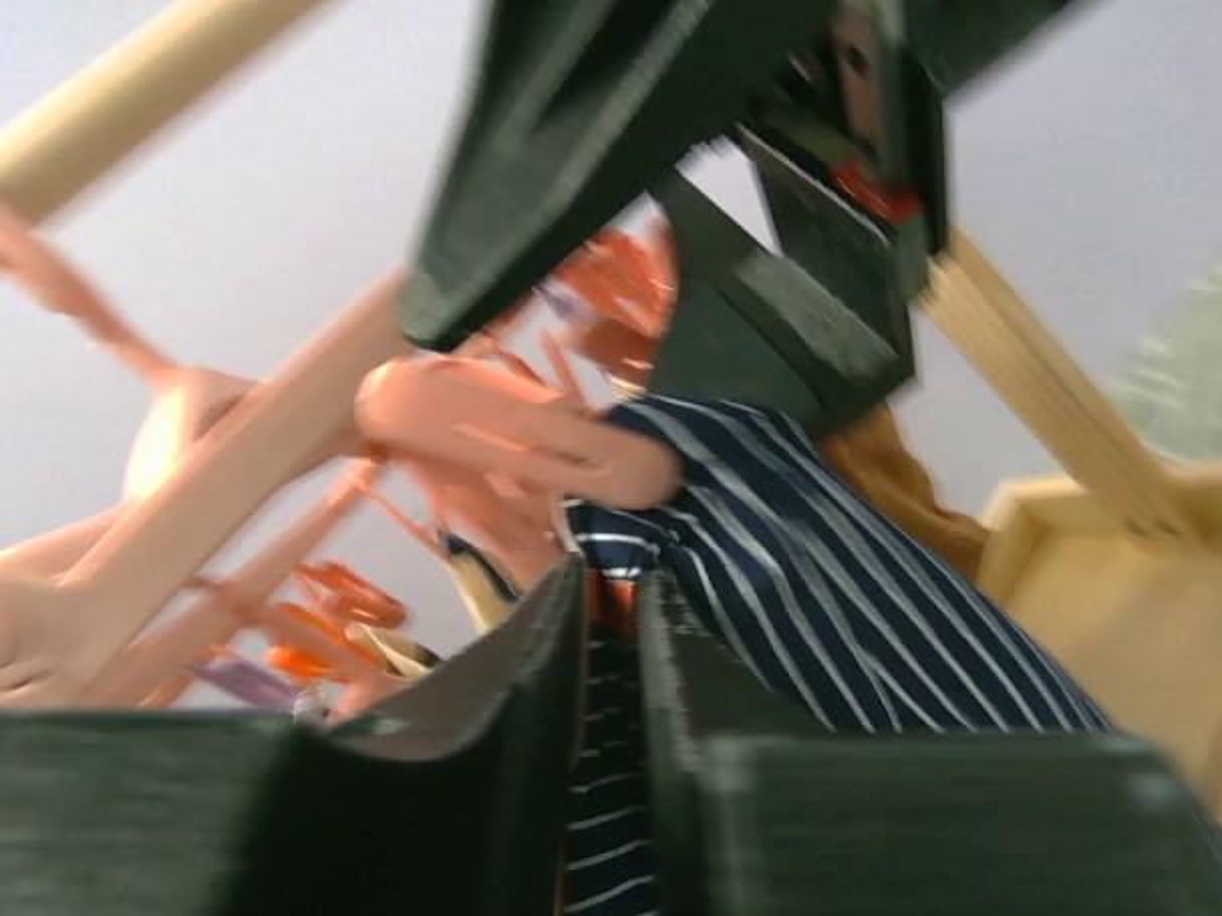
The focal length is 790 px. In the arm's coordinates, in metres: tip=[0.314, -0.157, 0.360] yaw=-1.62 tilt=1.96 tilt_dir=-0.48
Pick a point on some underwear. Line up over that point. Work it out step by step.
Underwear: pixel (806, 584)
Where the gripper would land: (610, 581)
Offset right in the picture ~ 0.023 m
Offset up in the picture ~ 0.012 m
Picture right, in the arm's axes = (cos(yaw), sin(yaw)) = (cos(-1.62), sin(-1.62)) = (-0.049, -0.999)
Picture up, in the arm's axes = (-sin(yaw), cos(yaw)) = (0.999, -0.049)
Move = offset right * picture right + offset up * picture up = 0.023 * (-0.049, -0.999) + 0.012 * (0.999, -0.049) = (0.011, -0.024) m
New position = tip + move = (0.314, -0.157) + (0.011, -0.024) = (0.325, -0.181) m
Distance to move = sqrt(0.011**2 + (-0.024)**2) = 0.026 m
Lined up to begin with (within 0.02 m)? 0.026 >= 0.02, so no
